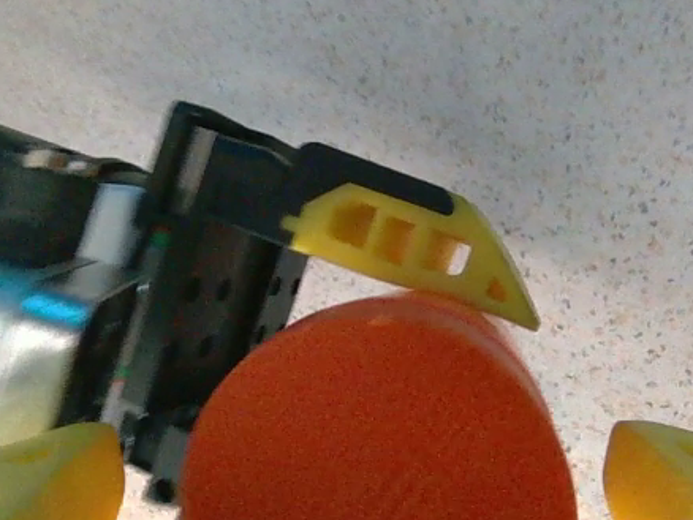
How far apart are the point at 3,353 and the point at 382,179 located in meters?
0.085

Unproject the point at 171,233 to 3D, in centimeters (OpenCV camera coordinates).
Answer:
(-4.3, -0.7, 15.2)

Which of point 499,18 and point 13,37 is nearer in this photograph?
point 499,18

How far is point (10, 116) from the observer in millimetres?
500

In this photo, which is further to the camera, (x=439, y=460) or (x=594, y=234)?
(x=594, y=234)

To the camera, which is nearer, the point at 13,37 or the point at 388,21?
the point at 388,21

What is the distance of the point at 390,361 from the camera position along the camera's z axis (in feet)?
0.251

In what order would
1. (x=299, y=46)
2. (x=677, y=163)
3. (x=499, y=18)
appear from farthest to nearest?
(x=299, y=46) → (x=499, y=18) → (x=677, y=163)

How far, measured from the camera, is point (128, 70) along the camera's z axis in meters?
0.424

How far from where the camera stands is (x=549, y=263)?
277mm

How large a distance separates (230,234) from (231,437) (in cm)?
8.9

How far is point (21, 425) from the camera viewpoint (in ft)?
0.299

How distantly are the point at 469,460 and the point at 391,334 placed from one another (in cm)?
1.7

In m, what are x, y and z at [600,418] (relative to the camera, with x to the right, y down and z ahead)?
(0.109, 0.067, 0.266)

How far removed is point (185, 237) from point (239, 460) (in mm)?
82

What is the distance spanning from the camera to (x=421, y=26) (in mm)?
309

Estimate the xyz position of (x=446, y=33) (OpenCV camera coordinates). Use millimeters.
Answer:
(50, -113, 302)

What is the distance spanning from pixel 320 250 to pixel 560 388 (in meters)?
0.175

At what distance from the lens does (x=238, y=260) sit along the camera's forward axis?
0.170m

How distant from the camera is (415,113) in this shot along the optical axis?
1.022 feet

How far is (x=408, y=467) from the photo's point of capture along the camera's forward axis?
75mm

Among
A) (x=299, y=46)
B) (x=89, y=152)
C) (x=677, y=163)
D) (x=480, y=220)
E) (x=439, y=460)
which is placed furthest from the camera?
(x=89, y=152)

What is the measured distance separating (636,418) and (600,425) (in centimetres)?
1.5
